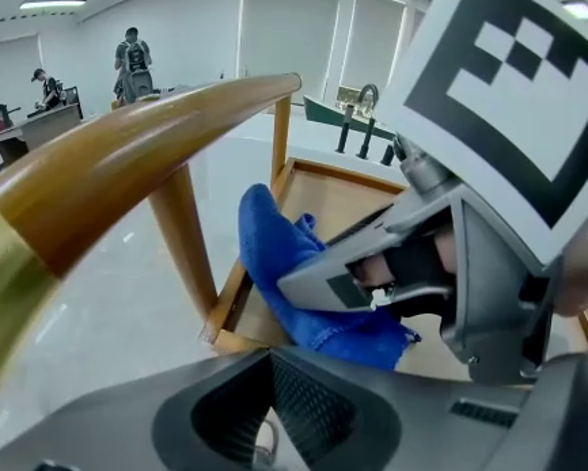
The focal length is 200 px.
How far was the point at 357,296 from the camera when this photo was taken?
0.282 ft

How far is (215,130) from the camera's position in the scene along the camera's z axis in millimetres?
77

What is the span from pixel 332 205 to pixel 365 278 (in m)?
0.192

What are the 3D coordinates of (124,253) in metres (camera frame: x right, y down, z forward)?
(-0.904, 0.086, 0.881)

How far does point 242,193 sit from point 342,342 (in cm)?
91.7

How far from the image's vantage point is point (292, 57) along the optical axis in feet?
9.106

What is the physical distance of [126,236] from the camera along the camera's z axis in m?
0.970

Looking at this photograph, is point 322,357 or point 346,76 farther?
point 346,76

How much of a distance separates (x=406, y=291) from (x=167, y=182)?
0.327 feet

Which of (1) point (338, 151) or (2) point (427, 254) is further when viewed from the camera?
(1) point (338, 151)

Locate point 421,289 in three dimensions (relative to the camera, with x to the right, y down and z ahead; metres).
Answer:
(0.050, 0.020, 0.073)

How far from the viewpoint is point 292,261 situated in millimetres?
136

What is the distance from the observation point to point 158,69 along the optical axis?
8.626ft

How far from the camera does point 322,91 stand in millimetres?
3113

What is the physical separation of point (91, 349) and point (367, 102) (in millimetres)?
4356

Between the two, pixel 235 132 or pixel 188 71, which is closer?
pixel 235 132

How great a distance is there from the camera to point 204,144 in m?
0.073

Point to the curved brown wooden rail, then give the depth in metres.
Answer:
[107,185], 0.036 metres
